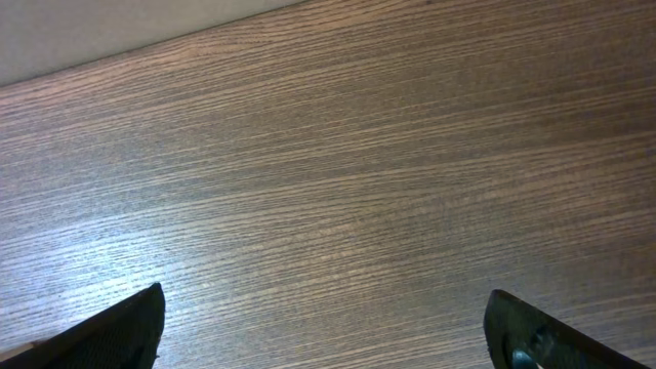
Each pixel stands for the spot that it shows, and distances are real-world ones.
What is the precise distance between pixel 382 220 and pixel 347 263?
0.03 m

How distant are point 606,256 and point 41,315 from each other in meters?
0.34

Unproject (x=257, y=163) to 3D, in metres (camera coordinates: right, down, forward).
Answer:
(-0.041, -0.012, 0.205)

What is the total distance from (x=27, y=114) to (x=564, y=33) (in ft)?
1.14

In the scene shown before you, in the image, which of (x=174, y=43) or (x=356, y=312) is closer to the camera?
(x=356, y=312)

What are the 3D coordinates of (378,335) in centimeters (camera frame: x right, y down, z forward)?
(3.1, 8.7, 19.0)

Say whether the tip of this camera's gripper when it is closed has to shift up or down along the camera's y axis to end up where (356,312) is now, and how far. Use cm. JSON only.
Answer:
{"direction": "down", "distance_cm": 4.0}

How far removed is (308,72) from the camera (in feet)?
0.69

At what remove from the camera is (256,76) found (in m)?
0.21

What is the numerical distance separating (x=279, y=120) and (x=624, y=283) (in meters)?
0.22

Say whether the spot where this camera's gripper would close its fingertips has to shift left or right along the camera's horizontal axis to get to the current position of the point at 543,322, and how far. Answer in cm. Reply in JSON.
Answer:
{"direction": "right", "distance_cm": 4.8}

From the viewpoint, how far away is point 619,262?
0.621 ft

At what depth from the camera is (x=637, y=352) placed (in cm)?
18.4

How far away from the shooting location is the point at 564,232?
193 mm

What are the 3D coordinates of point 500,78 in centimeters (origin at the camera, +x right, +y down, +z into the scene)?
(10.9, -6.5, 20.5)

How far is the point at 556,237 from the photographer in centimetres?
19.2

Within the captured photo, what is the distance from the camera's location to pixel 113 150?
21.0cm

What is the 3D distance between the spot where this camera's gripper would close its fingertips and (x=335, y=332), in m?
0.11

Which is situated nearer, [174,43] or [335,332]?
[335,332]

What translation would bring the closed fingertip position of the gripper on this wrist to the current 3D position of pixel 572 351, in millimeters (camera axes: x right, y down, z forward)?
(47, -3, -32)

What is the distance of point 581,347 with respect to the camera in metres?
0.06

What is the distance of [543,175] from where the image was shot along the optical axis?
197mm

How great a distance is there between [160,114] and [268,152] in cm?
7.5

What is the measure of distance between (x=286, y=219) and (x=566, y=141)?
17.5 cm

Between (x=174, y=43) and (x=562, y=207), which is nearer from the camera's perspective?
(x=562, y=207)
